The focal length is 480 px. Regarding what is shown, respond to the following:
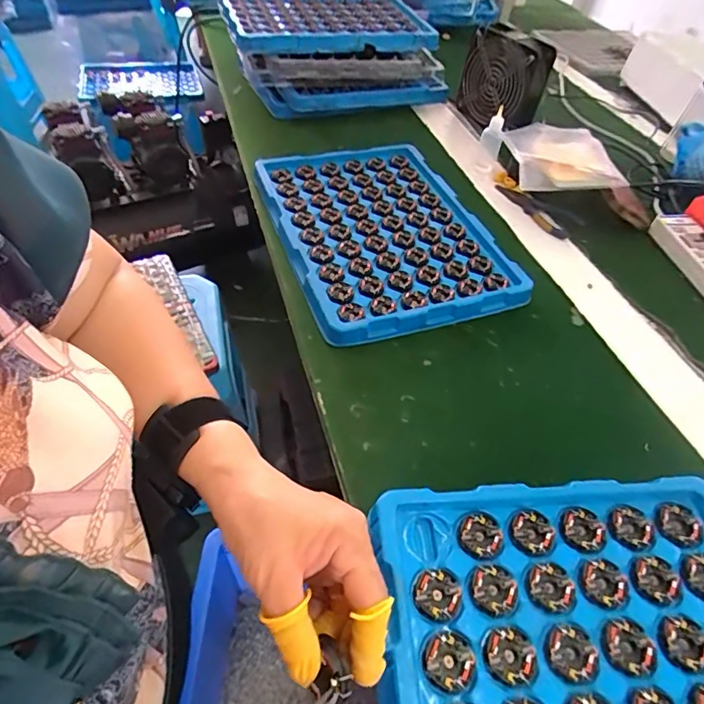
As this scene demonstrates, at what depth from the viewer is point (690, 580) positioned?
13.40 inches

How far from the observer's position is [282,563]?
0.249 metres

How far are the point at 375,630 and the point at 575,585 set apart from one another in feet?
0.559

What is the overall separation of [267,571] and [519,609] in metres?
0.183

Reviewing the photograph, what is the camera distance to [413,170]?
0.767m

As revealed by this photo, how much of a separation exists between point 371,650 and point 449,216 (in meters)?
0.586

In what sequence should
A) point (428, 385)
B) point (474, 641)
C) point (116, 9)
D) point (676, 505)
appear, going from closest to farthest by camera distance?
1. point (474, 641)
2. point (676, 505)
3. point (428, 385)
4. point (116, 9)

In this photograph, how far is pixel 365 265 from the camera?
611 mm

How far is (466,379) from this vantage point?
20.71 inches

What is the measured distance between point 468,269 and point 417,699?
1.570 feet

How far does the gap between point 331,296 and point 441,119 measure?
22.16 inches

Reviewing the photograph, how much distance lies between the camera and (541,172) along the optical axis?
700mm

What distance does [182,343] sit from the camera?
1.120 ft

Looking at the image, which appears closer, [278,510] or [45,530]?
[45,530]

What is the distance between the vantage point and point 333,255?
0.617 meters

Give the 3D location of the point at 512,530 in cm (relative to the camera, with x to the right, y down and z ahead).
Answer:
(12.0, 13.2, 35.5)

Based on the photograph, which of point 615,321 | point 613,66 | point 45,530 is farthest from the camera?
point 613,66

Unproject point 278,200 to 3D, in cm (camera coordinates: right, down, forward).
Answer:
(-10.3, -21.4, 67.4)

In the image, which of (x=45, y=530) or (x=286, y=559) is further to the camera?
(x=286, y=559)

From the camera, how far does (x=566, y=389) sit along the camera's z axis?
20.67 inches

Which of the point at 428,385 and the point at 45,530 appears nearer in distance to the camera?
the point at 45,530

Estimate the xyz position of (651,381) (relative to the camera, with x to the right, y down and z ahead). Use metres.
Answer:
(0.360, 0.036, 0.575)

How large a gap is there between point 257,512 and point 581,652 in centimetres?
22.9
